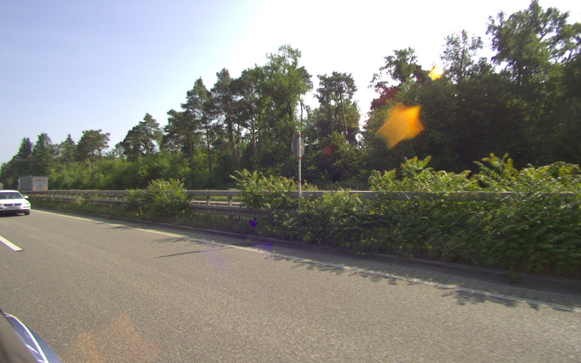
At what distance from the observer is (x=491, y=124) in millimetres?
33318

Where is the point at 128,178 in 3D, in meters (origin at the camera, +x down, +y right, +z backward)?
(-0.66, -37.18, -72.84)

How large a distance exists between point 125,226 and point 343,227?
9646 millimetres

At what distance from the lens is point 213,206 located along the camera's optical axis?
1239 cm

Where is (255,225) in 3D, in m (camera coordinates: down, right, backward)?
(1.29, -1.07, -9.63)

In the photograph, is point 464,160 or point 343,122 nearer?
point 464,160

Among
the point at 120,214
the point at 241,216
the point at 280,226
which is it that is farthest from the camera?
the point at 120,214

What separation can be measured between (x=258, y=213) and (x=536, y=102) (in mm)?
38853

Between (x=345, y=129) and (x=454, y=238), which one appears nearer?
(x=454, y=238)

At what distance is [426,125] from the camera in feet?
114

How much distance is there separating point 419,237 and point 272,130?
38.8 m

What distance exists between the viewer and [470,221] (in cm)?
603

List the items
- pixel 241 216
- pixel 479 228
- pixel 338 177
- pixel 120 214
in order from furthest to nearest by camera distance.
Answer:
pixel 338 177
pixel 120 214
pixel 241 216
pixel 479 228

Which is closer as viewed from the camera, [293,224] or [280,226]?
[293,224]

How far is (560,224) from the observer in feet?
16.0

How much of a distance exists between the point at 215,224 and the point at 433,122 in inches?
1220

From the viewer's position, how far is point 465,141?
3504 cm

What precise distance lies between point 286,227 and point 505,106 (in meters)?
33.4

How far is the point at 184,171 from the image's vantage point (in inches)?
2863

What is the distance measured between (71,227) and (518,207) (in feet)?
47.5

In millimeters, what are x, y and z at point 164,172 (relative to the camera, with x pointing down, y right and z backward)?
(-1696, -25487, -64367)

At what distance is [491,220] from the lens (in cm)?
563

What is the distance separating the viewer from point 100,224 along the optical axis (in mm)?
13573
